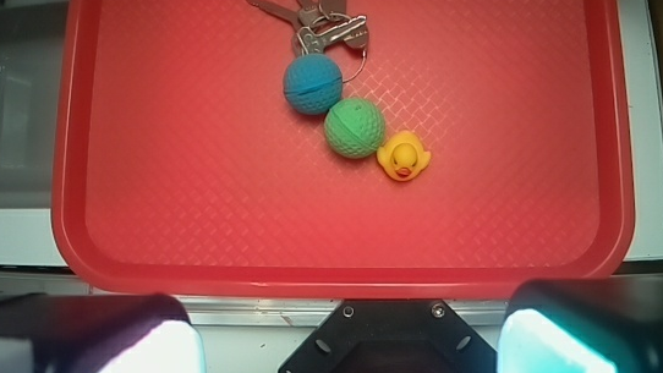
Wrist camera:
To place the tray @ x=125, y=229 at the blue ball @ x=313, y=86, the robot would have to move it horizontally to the right in the image.
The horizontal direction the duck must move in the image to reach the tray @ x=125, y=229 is left.
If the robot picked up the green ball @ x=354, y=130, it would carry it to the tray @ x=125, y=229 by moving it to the left in the frame.
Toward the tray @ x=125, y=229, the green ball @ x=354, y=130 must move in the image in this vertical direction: down.
